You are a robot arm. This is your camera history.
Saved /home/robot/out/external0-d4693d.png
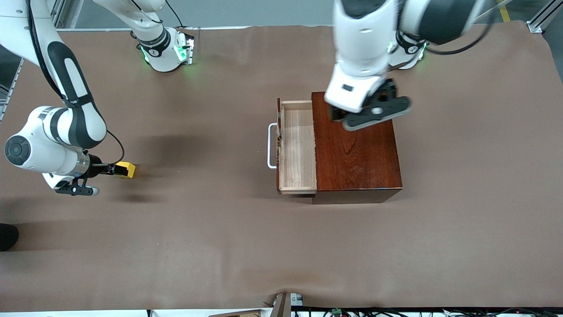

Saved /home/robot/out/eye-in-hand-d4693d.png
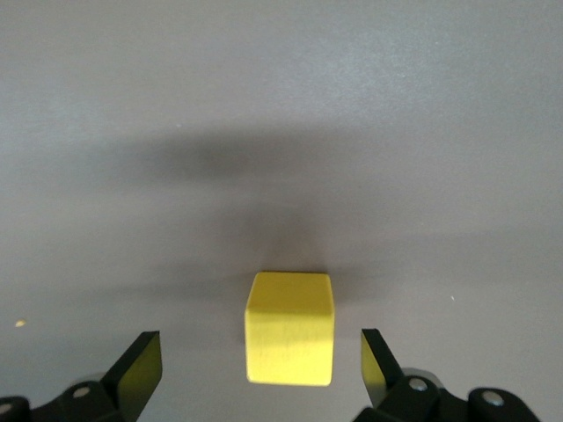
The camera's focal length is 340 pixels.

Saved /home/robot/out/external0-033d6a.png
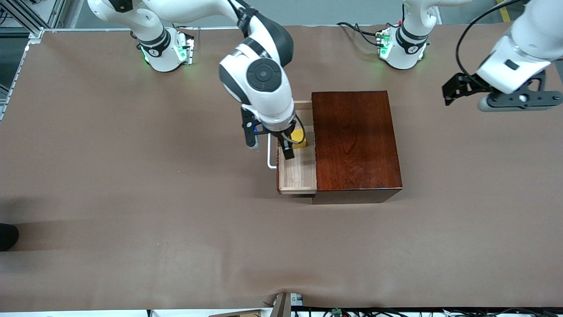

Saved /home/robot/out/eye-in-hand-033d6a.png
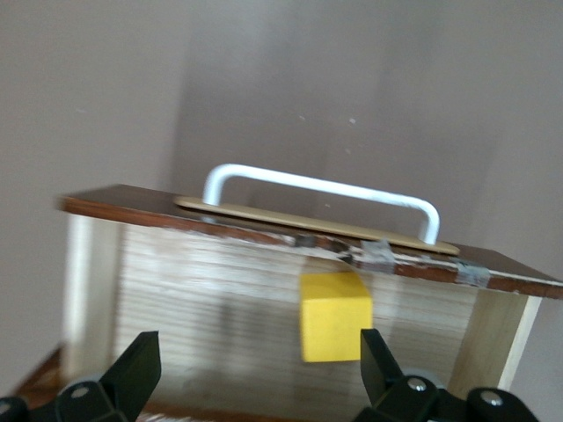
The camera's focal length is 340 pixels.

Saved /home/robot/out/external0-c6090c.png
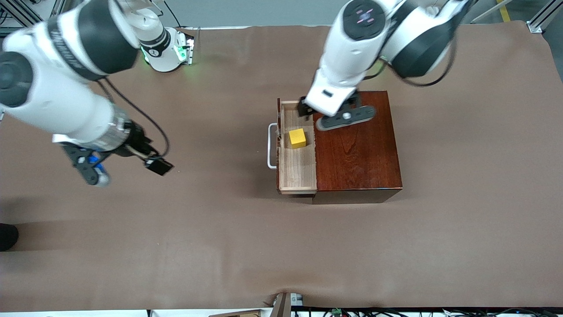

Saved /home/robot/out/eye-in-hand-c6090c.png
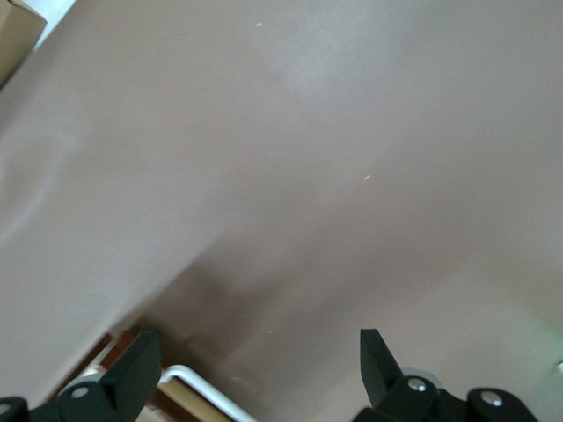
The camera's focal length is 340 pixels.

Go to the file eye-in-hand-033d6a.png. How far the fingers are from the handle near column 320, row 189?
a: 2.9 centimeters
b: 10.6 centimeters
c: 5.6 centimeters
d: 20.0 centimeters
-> b
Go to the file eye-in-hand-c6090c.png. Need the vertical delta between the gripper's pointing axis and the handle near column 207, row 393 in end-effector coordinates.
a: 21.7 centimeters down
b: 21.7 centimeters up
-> a
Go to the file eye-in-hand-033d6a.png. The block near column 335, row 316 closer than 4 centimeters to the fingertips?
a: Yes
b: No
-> b
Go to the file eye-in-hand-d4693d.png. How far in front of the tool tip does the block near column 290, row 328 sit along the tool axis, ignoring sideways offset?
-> 2.5 centimeters
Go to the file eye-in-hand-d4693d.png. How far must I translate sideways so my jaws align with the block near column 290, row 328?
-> 1.5 centimeters to the right
